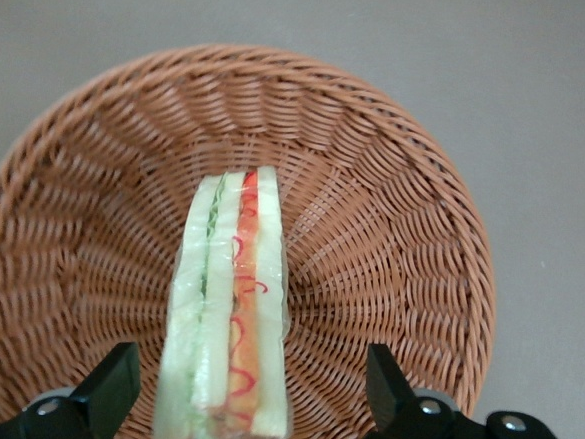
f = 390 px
Find the depth of the spot at x=241, y=432. Report lengths in centimeters. Number only.

13.6

Point to the woven wicker basket.

x=381, y=210

Tell me how far into the scene the spot at x=439, y=159 sits, measured from the camera. Report lengths in centimeters. Number only.

20.7

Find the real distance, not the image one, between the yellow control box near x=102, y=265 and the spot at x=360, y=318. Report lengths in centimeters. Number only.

No yellow control box in this image

